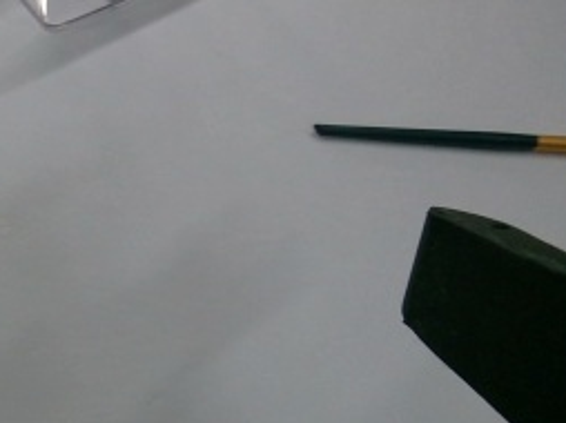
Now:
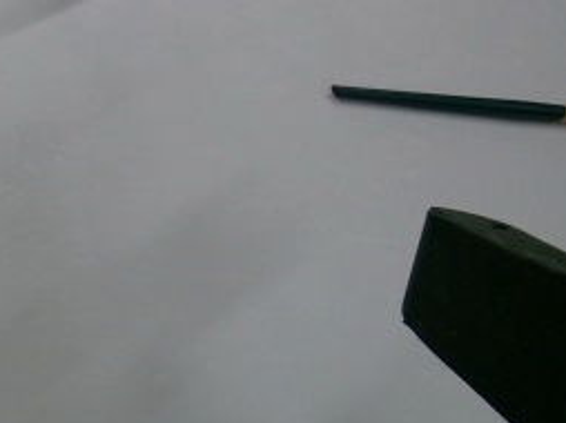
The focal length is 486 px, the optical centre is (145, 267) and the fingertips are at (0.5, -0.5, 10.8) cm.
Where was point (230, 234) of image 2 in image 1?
[225, 266]
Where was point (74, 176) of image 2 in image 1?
[75, 216]
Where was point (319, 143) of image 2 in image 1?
[306, 178]
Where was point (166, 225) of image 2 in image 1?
[162, 259]
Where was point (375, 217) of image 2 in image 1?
[363, 246]
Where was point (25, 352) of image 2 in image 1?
[26, 378]
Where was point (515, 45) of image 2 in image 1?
[485, 81]
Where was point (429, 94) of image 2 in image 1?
[406, 129]
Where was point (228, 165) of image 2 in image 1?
[220, 202]
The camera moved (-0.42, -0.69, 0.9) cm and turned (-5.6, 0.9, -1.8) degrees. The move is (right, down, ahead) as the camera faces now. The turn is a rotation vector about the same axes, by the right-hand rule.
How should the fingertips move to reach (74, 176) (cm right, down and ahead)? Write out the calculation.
Same point in image 1: (75, 216)
Lens distortion: small, but the parallax is too slight for a reliable depth
Estimated depth ≈ 20.1 cm
Right of the camera = (x - centre x) × depth / focal length = (74 - 145) × 20.1 / 486 = -2.9 cm
Down from the camera = (y - centre y) × depth / focal length = (176 - 267) × 20.1 / 486 = -3.8 cm
From the fingertips = (right, down, depth) - fingertips = (-2.9, -3.8, 20.1) - (0.5, -0.5, 10.8) = (-3.4, -3.3, 9.3) cm
If I closed now, would that point be between the fingertips? no
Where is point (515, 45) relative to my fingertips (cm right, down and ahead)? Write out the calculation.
Same point in image 1: (485, 81)
Lens distortion: small
Corrected for the turn = (485, 81) rotated by (5.6, -0.9, 1.8) degrees = (494, 38)
Disparity in x = 494 - 515 = -21 px
Pixels from centre = 494 - 145 = 349 px
Depth = (focal length × move right - pixels from centre × move ahead) / disparity = (486 × (-0.42) - 349 × 0.9) / (-21) = (-204.12 - 314.1) / (-21) = -518.22 / (-21) = 24.7 cm
Right of the camera ≈ 19.1 cm
Down from the camera ≈ -11.4 cm
From the fingertips = (right, down, depth) - fingertips = (19.1, -11.4, 24.7) - (0.5, -0.5, 10.8) = (18.6, -10.9, 13.9) cm
If I closed now, would that point be between the fingertips? no
